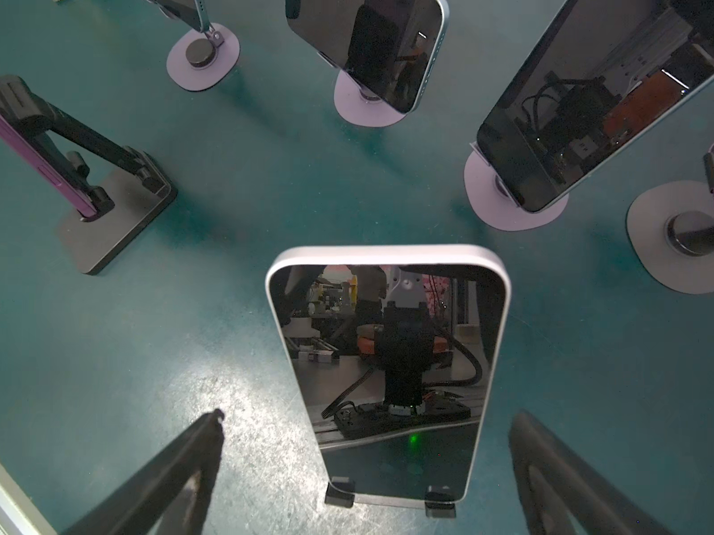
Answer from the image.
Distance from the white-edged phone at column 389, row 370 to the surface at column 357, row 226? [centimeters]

Around 17.7 centimetres, point to point.

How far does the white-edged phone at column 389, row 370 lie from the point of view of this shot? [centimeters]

The white-edged phone at column 389, row 370 sits about 10.9 centimetres away.

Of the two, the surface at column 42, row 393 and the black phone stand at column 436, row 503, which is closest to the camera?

That would be the black phone stand at column 436, row 503.

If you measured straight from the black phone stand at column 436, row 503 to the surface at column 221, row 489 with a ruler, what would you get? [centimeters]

It comes to 17.5 centimetres.

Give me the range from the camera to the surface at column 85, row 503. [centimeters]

Roughly 26.0 centimetres from the viewpoint.

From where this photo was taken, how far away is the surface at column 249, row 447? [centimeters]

Roughly 24.7 centimetres from the viewpoint.

